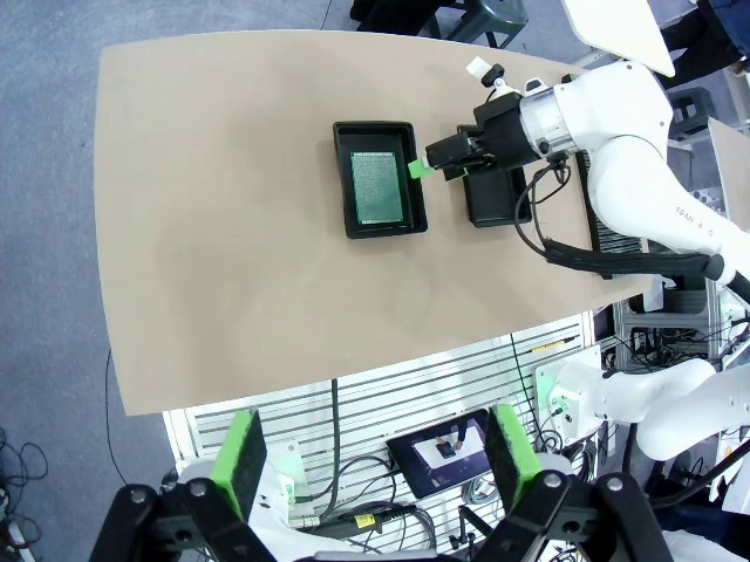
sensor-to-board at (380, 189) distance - 27 inches
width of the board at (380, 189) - 3 inches
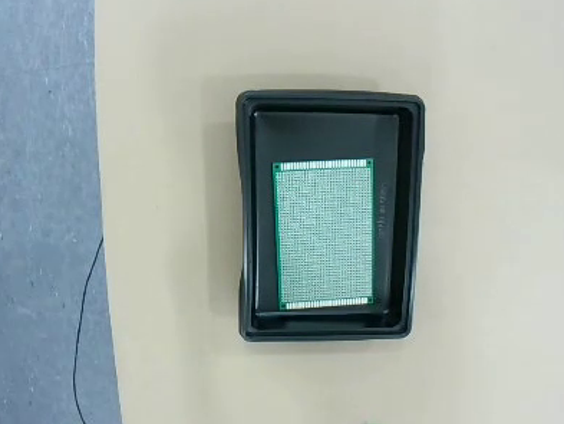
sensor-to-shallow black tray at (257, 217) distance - 16 inches
